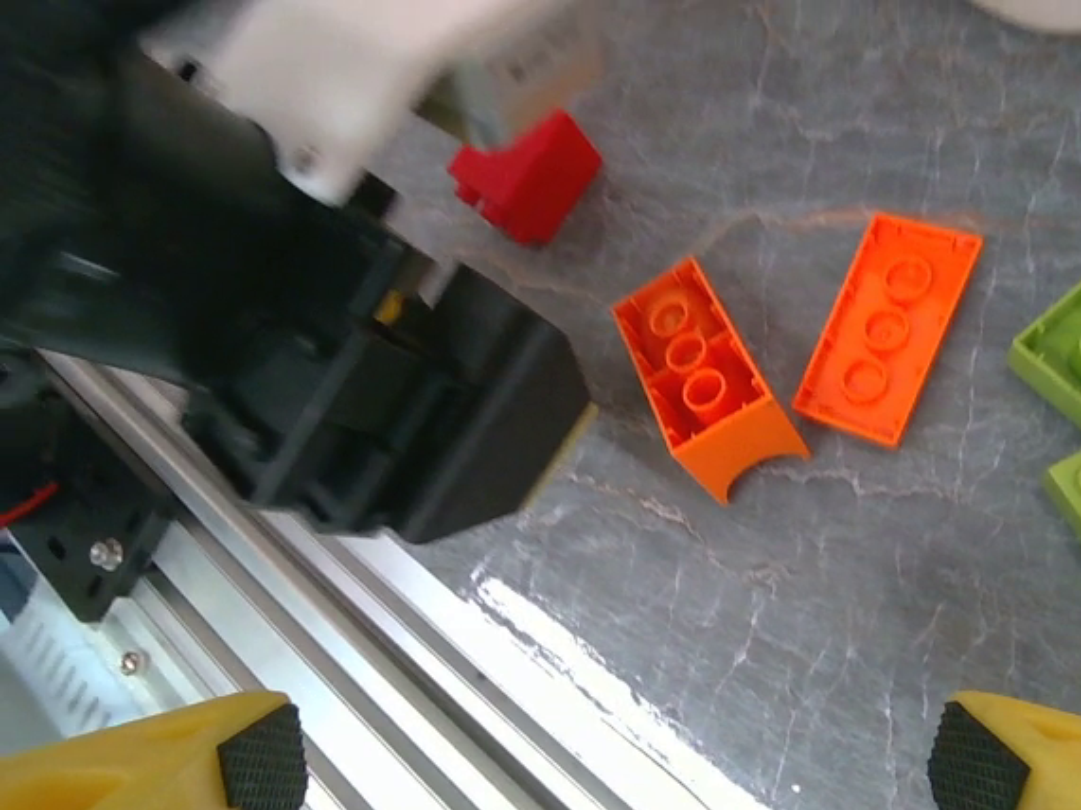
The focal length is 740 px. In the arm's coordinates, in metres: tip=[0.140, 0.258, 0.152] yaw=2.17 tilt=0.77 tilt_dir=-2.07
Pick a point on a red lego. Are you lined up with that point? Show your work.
Red lego: at (527, 184)
Spot straight below the gripper: (806, 661)
Error right in the picture ~ -0.078 m
Error up in the picture ~ 0.156 m
Picture right, in the arm's axes = (cos(yaw), sin(yaw)) = (cos(2.17), sin(2.17)) = (-0.564, 0.826)
Picture up, in the arm's axes = (-sin(yaw), cos(yaw)) = (-0.826, -0.564)
Move = error right * picture right + error up * picture up = -0.078 * (-0.564, 0.826) + 0.156 * (-0.826, -0.564) = (-0.085, -0.152) m
Goal = tip + move = (0.140, 0.258) + (-0.085, -0.152) = (0.055, 0.106) m
Distance to move = sqrt((-0.085)**2 + (-0.152)**2) = 0.174 m
Lined up (within 0.02 m)? 0.174 >= 0.02, so no
